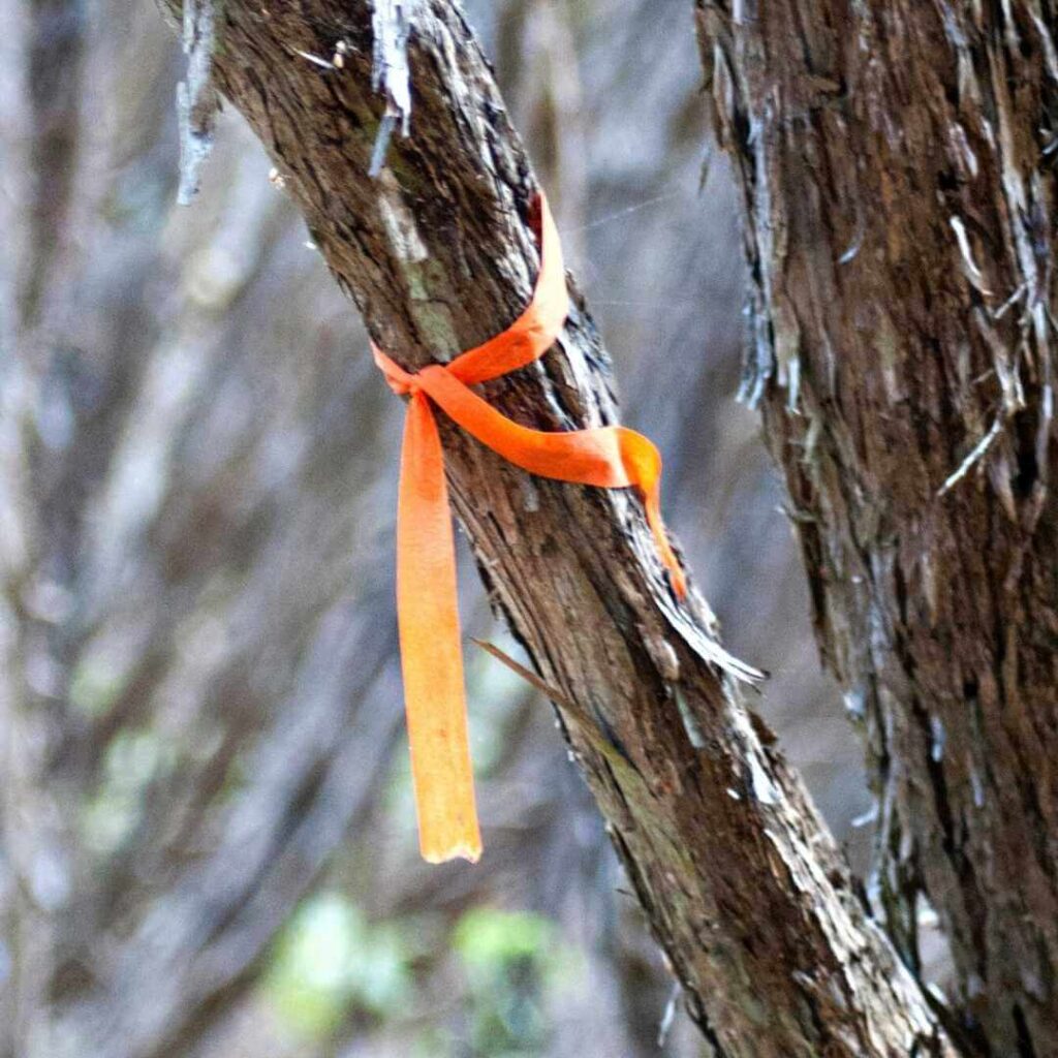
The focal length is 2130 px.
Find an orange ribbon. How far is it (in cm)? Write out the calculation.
Position in the image: (435, 533)
Edges: (425, 856), (540, 194)
Span in pixels = √((540 - 425)² + (856 - 194)²) = 672 px
Physical span ≈ 26.4 cm
Distance = focal length × physical span / span in pixels = 2130 × 26.4 / 672 = 83.7 cm
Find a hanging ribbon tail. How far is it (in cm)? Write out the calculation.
Position in the image: (432, 647)
Edges: (415, 393), (447, 860)
Span in pixels = √((447 - 415)² + (860 - 393)²) = 468 px
Physical span ≈ 18.5 cm
Distance = focal length × physical span / span in pixels = 2130 × 18.5 / 468 = 84.2 cm
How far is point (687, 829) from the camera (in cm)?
88.8
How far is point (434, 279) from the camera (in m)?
0.801
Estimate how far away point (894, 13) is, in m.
0.909
